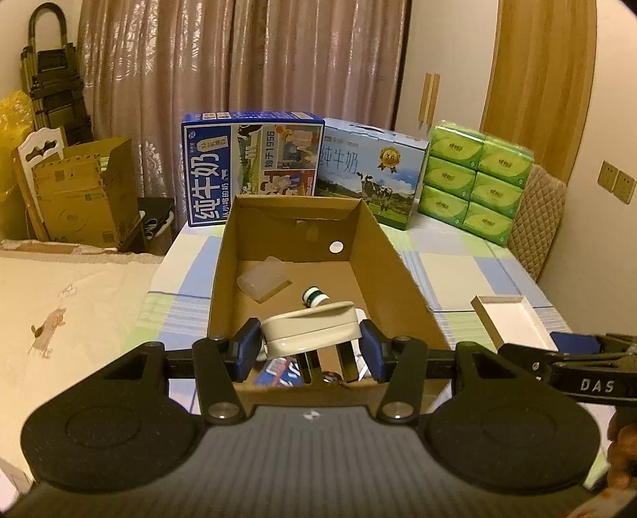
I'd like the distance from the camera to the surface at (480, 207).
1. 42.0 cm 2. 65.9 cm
2. 65.9 cm
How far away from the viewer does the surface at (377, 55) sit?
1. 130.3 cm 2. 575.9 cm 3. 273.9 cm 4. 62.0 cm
1. 130.3 cm
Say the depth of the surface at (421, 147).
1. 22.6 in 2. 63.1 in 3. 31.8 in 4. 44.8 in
1. 22.6 in
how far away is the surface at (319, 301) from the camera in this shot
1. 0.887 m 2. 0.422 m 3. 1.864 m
2. 0.422 m
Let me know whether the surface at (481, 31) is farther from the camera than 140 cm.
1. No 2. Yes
1. No
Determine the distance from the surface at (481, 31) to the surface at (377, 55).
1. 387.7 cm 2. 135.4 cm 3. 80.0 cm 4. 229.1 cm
3. 80.0 cm
